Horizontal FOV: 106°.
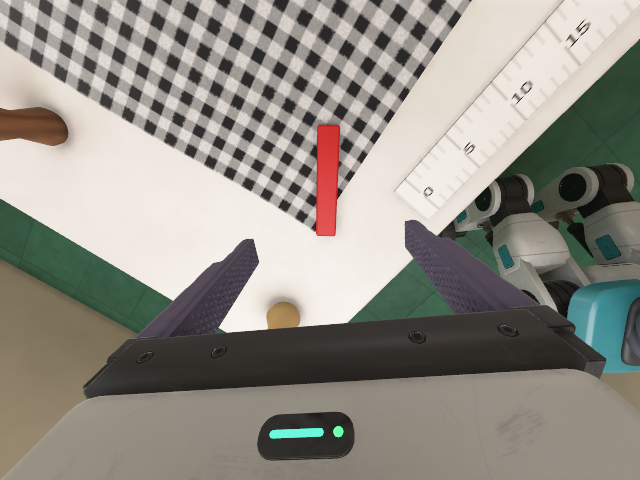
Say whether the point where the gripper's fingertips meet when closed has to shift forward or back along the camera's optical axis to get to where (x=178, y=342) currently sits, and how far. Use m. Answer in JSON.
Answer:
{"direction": "back", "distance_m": 0.129}

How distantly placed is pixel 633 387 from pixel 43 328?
305.9 cm

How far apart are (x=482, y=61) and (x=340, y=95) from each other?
7.85 inches

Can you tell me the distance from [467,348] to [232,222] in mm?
423

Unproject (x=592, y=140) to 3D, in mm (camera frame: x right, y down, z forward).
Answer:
(1156, -422, 1016)

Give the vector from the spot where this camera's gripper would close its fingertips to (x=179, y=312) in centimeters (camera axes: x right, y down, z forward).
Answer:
(-7.5, 3.2, -9.4)

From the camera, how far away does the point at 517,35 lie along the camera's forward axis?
12.63 inches

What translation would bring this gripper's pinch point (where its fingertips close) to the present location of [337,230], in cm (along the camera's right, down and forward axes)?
(2.4, -1.9, 22.1)

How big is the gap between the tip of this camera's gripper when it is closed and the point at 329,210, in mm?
205

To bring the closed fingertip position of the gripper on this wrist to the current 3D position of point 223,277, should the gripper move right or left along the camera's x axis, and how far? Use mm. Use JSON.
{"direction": "left", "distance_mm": 68}

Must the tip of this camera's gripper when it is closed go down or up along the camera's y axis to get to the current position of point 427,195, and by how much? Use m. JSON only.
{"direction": "up", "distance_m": 0.076}

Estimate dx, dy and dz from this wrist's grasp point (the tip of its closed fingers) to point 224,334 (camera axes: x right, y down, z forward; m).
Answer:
(-0.039, 0.029, -0.129)

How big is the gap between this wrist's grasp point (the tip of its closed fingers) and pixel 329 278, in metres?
0.27

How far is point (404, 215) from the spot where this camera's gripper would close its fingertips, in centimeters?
25.2

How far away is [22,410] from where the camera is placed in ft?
3.29

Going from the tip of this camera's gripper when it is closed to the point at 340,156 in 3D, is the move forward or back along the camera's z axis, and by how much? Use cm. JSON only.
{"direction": "forward", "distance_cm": 17.5}

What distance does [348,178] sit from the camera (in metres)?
0.40

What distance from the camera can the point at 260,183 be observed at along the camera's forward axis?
0.40 meters

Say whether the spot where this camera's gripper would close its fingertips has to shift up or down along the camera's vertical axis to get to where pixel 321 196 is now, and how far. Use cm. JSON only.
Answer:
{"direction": "up", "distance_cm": 7.5}

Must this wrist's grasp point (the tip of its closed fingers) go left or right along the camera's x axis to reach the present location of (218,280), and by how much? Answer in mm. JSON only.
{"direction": "left", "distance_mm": 69}
